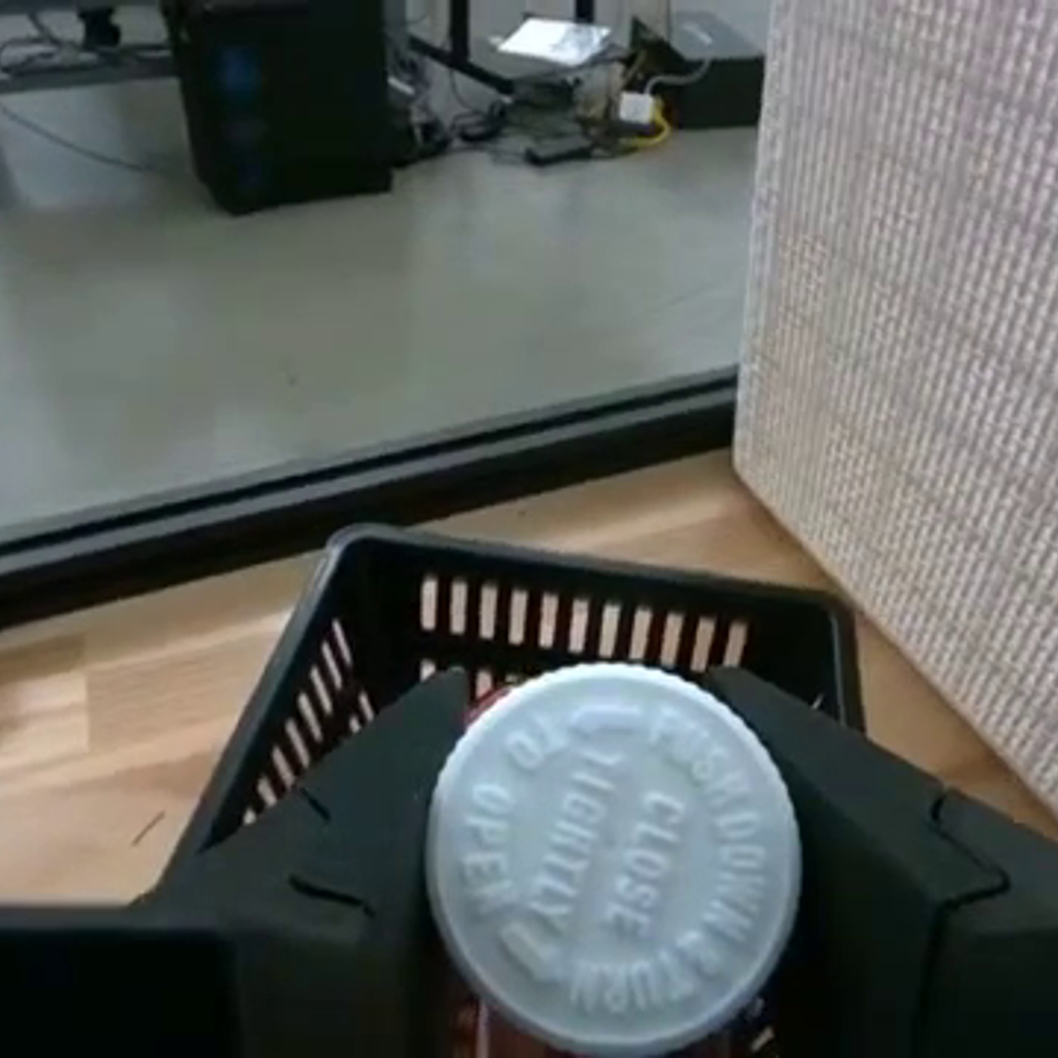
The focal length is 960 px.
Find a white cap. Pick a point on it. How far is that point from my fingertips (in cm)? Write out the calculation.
Where the fingertips would meet: pixel (593, 705), depth: about 11.0 cm
White cap: pixel (609, 841), depth: about 7.2 cm
Forward = object depth - fingertip depth = 7.2 - 11.0 = -3.8 cm
Right of the fingertips: about -0.2 cm
Down from the fingertips: about 0.4 cm
Total distance = sqrt(forward^2 + right^2 + down^2) = sqrt((-3.8)^2 + (-0.2)^2 + 0.4^2) = 3.8 cm
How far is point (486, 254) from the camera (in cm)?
245.4
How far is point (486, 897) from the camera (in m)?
0.070
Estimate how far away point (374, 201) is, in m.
2.691
